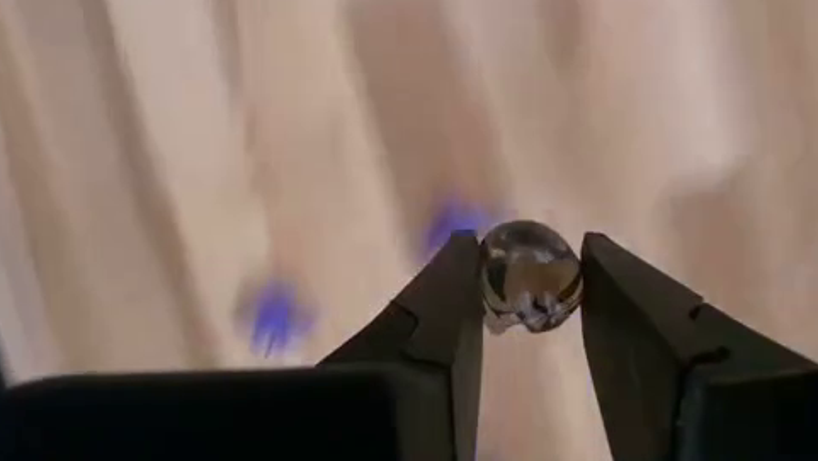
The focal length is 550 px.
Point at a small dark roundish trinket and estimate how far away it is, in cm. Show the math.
Position in the image: (533, 281)
Opposite edges: (532, 221), (532, 332)
Apparent span = 332 − 221 = 111 px
Actual span ≈ 2.1 cm
Distance from the camera = focal length × actual span ÷ apparent span = 550 × 2.1 ÷ 111 = 10.4 cm
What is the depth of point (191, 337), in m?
0.228
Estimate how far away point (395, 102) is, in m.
0.213
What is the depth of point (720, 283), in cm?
21.3
